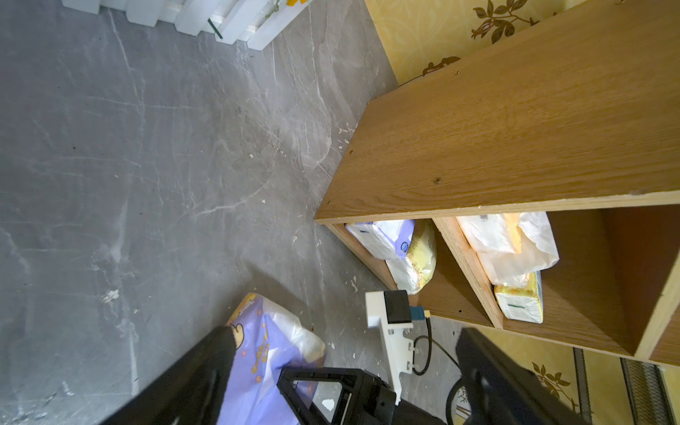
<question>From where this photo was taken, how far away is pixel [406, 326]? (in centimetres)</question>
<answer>From where the picture was taken, pixel [406, 326] is about 23.9 cm away.</answer>
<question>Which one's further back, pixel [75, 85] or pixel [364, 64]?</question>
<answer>From the camera's viewpoint, the farther of pixel [75, 85] and pixel [364, 64] is pixel [364, 64].</answer>
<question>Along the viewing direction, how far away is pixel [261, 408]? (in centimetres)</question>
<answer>The picture puts pixel [261, 408] at a depth of 20.5 cm.</answer>
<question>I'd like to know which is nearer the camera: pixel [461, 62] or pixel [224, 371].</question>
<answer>Looking at pixel [461, 62] and pixel [224, 371], what sits nearer the lens is pixel [224, 371].</answer>
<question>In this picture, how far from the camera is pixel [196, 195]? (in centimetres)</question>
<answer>Pixel [196, 195] has a depth from the camera of 22.5 cm.</answer>
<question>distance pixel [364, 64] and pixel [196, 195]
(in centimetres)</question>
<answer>The distance separating pixel [364, 64] and pixel [196, 195] is roughly 39.5 cm.</answer>
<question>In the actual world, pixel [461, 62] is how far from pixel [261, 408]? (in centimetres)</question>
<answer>Pixel [261, 408] lies at a distance from pixel [461, 62] of about 46.2 cm.</answer>
